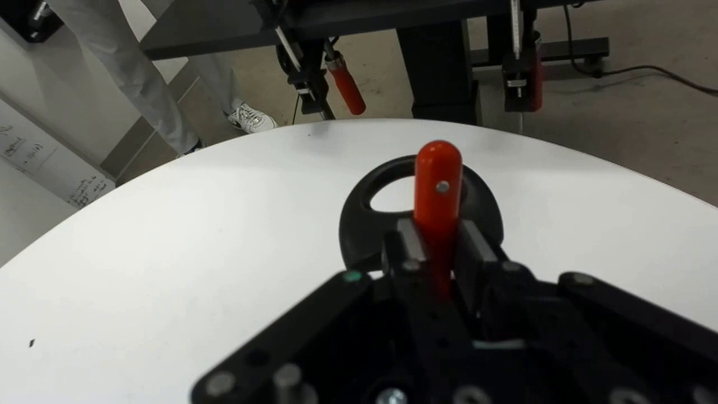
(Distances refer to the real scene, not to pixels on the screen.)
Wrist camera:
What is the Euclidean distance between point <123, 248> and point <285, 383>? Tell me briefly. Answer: Around 16.2 inches, point to point.
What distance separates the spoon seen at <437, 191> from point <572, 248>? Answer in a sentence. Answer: The distance is about 7.0 inches.
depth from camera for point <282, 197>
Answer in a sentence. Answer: It's roughly 15.6 inches from the lens.
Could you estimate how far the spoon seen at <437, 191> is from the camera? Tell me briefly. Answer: 6.1 inches from the camera.
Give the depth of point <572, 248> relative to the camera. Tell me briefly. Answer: Close to 11.1 inches.
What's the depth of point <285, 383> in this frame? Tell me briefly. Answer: 3.4 inches.
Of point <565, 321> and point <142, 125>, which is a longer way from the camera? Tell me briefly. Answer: Farther: point <142, 125>
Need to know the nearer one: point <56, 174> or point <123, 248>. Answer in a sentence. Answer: That's point <123, 248>.
